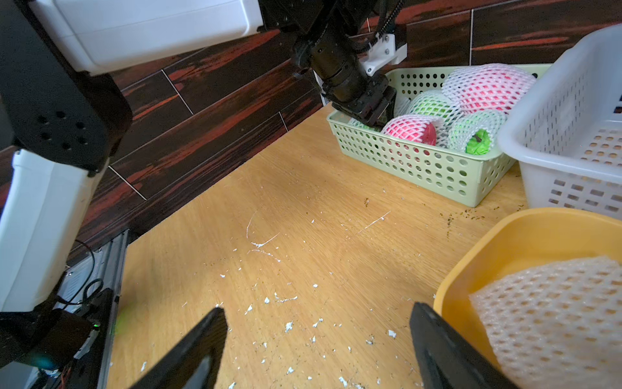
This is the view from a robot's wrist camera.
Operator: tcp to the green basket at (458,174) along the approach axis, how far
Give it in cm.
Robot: 18.5 cm
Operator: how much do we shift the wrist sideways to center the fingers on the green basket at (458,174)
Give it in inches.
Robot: right: 6.8 in
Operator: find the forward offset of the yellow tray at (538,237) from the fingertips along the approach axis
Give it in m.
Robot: 0.095 m
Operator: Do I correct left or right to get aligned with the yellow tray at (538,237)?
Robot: right
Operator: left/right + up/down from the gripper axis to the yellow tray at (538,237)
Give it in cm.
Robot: right: 19.7 cm, down: 3.1 cm
